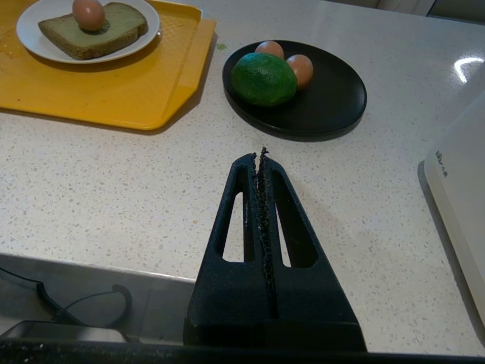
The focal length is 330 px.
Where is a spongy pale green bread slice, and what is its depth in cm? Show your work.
Location: (83, 44)
Edge pixels: (53, 43), (145, 19)
Span in the image = sqrt((145 - 53)^2 + (43 - 19)^2) = 95 px
True span: about 12.5 cm
Distance = focal length * true span / span in the image = 330 * 12.5 / 95 = 43.4 cm
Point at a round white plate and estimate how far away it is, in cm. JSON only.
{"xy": [27, 34], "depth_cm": 44.5}
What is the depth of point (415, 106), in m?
0.44
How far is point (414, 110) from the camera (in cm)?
44.0
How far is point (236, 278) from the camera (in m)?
0.08
